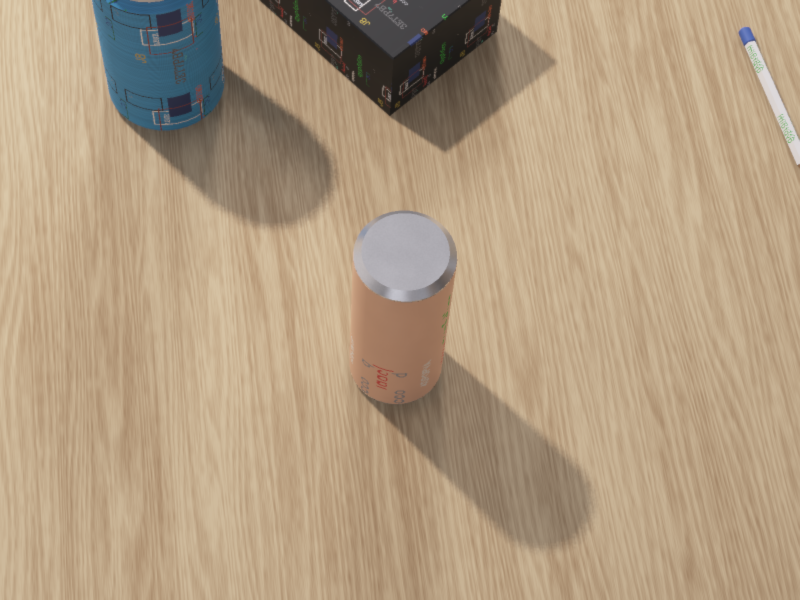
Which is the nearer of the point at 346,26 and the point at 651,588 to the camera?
the point at 651,588

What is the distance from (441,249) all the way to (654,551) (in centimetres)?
21.4

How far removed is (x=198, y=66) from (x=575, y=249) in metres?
0.248

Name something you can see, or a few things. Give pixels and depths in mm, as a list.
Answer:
- can (400, 305): 879 mm

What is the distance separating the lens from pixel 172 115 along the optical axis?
3.444 feet

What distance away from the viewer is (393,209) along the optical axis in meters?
1.051

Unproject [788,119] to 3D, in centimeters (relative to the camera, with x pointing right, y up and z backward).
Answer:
(24.1, 11.2, -108.4)

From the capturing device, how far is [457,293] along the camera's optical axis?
1.026 m

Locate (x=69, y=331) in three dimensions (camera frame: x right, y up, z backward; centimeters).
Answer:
(-19.0, -1.8, -100.4)

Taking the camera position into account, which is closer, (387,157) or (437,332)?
(437,332)

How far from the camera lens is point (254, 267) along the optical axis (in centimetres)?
102.9

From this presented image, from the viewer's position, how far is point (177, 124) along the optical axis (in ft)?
3.475

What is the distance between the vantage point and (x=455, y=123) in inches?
42.57

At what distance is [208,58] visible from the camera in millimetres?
1024

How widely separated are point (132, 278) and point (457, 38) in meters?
0.249

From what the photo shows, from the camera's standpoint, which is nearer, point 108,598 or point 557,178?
point 108,598

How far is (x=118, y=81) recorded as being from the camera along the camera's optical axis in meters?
1.033

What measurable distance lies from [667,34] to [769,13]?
7.0 cm
